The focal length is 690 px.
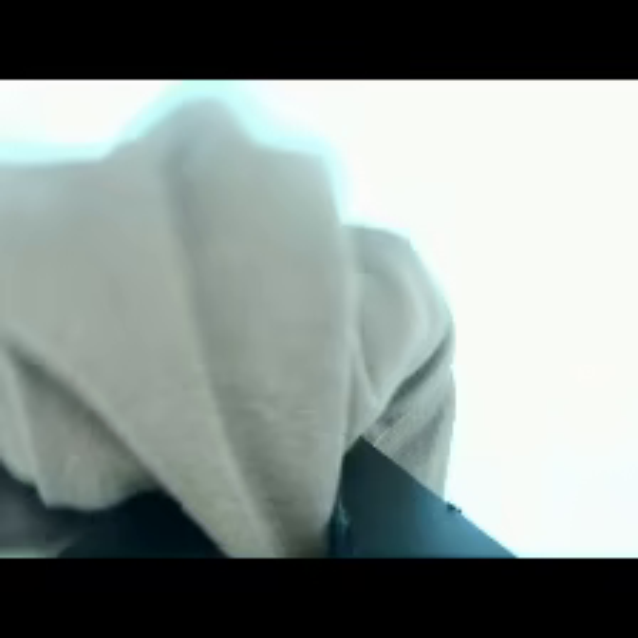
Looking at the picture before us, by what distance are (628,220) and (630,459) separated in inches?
6.52

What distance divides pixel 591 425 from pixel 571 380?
35mm

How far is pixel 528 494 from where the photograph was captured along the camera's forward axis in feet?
1.436

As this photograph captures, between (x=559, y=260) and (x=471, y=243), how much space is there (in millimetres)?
70

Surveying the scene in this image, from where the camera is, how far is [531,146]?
45.2 cm

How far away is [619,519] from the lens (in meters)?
0.463

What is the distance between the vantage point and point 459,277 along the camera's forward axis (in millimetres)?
428

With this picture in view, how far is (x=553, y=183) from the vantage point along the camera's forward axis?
0.457 m

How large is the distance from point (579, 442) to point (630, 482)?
52mm

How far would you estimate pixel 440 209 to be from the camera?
425 millimetres

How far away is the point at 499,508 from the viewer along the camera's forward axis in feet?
1.408

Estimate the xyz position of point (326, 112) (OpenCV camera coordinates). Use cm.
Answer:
(1.7, -12.8, 40.0)

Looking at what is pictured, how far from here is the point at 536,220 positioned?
45.1 centimetres

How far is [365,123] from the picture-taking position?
16.13 inches

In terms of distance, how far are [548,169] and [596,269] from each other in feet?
0.249

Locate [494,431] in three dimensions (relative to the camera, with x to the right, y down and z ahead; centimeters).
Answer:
(12.5, 6.4, 43.2)

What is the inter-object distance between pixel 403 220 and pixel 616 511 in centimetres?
24.7

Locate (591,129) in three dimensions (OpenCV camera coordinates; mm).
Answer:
(201, -138, 469)
